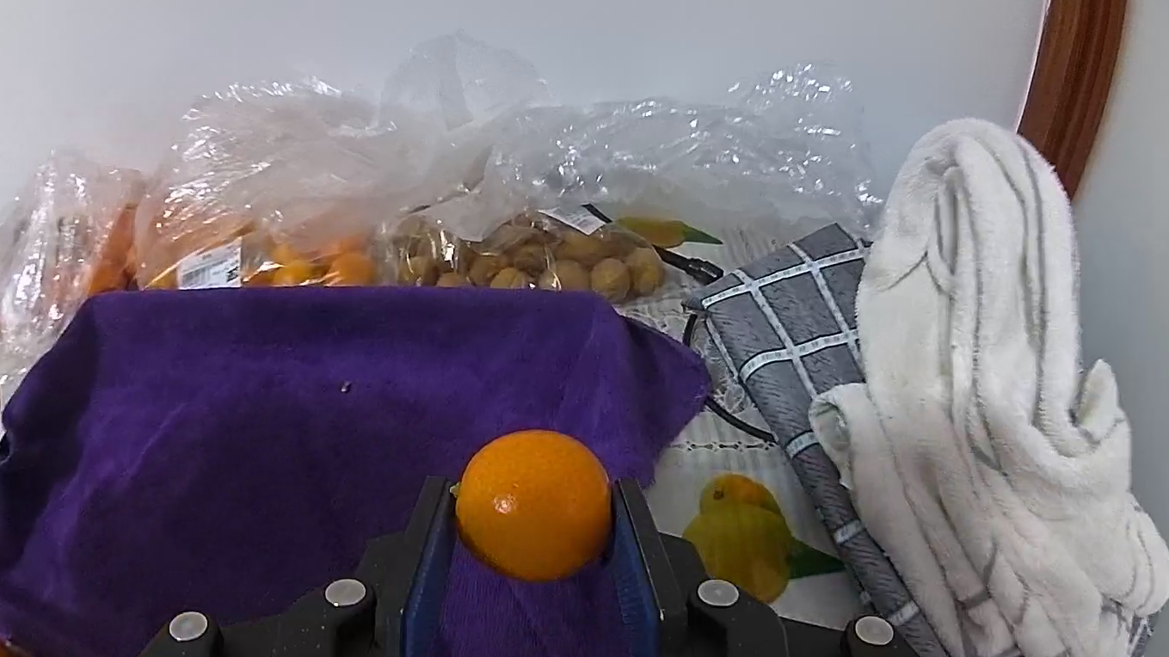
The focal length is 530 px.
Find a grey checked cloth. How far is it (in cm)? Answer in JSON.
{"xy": [780, 318], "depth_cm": 23.6}
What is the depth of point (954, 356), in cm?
16.3
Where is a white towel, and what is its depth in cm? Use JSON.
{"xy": [981, 457], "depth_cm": 14.9}
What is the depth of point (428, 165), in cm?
27.9
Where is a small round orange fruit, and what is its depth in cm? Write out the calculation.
Location: (532, 508)
Edge pixels: (455, 509), (609, 501)
Size in pixels = √((609 - 455)² + (509 - 501)²) = 154 px
True size ≈ 3.2 cm
Distance = focal length · true size / size in pixels = 530 · 3.2 / 154 = 11.0 cm
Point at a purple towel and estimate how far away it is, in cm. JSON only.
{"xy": [212, 450], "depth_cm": 22.2}
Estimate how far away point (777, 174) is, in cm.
21.1
